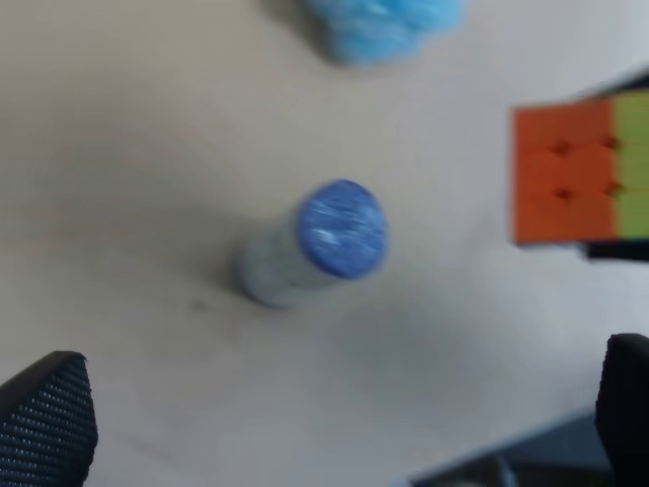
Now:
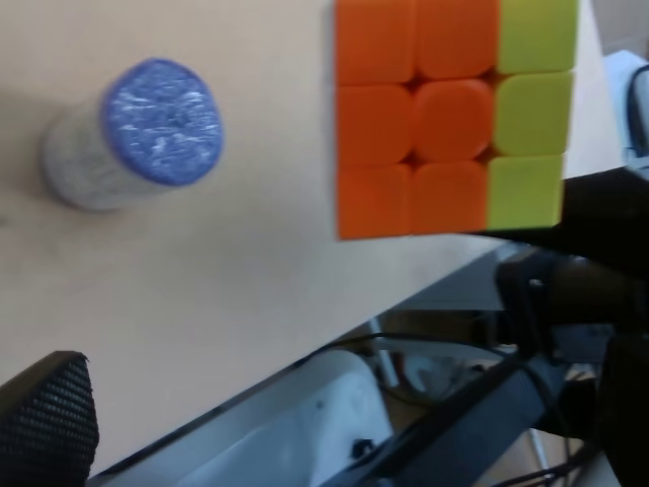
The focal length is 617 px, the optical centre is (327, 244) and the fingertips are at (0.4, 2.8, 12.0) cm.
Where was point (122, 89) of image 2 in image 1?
[315, 200]
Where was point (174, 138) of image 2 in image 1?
[349, 240]
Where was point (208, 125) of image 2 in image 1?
[375, 232]
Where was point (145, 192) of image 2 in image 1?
[318, 285]
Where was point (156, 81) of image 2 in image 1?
[341, 196]
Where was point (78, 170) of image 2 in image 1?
[266, 265]
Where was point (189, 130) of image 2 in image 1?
[360, 234]
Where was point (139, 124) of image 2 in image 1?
[324, 227]
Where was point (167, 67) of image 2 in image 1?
[350, 186]
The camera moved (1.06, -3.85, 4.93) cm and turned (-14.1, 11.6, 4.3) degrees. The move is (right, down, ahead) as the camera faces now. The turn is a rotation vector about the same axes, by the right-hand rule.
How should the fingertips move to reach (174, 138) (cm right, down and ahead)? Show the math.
In image 1: (349, 240)
Lens distortion: small
Without the rotation = (349, 240) rotated by (14.1, -11.6, -4.3) degrees = (215, 86)
Shift in y = 86 - 138 = -52 px
Pixels from centre = 86 - 244 = -158 px
Depth = (focal length * move down - pixels from centre * move ahead) / shift = (617 * (-3.85) - (-158) * 4.93) / (-52) = (-2375.45 - (-778.94)) / (-52) = -1596.51 / (-52) = 30.7 cm
Right of the camera = (x - centre x) * depth / focal length = (174 - 327) * 30.7 / 617 = -7.6 cm
Down from the camera = (y - centre y) * depth / focal length = (138 - 244) * 30.7 / 617 = -5.3 cm
From the fingertips = (right, down, depth) - fingertips = (-7.6, -5.3, 30.7) - (0.4, 2.8, 12.0) = (-8.0, -8.1, 18.7) cm
Between the fingers? no
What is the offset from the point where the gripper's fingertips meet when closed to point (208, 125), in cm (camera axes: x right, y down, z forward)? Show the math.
In image 1: (375, 232)
Lens distortion: small
Without the rotation = (375, 232) rotated by (14.1, -11.6, -4.3) degrees = (242, 76)
Shift in y = 76 - 125 = -49 px
Pixels from centre = 76 - 244 = -168 px
Depth = (focal length * move down - pixels from centre * move ahead) / shift = (617 * (-3.85) - (-168) * 4.93) / (-49) = (-2375.45 - (-828.24)) / (-49) = -1547.21 / (-49) = 31.6 cm
Right of the camera = (x - centre x) * depth / focal length = (208 - 327) * 31.6 / 617 = -6.1 cm
Down from the camera = (y - centre y) * depth / focal length = (125 - 244) * 31.6 / 617 = -6.1 cm
From the fingertips = (right, down, depth) - fingertips = (-6.1, -6.1, 31.6) - (0.4, 2.8, 12.0) = (-6.5, -8.9, 19.6) cm
Between the fingers? no
